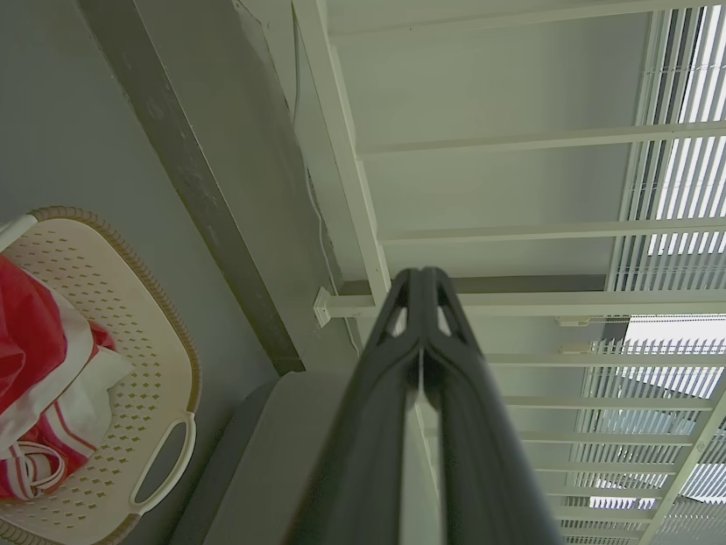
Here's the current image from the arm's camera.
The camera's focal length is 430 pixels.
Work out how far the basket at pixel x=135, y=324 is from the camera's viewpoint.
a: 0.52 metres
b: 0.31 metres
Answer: a
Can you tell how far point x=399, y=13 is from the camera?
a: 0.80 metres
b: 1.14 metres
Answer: a
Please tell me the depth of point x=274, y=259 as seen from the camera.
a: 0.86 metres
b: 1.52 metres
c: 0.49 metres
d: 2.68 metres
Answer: a
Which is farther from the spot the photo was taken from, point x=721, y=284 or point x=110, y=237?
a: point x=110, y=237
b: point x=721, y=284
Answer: b
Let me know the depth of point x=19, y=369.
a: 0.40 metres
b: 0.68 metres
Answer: a
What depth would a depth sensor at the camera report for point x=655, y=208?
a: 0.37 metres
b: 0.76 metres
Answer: b
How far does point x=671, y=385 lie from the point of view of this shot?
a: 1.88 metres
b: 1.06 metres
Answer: b
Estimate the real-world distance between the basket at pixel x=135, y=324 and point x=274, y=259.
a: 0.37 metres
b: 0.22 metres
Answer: a
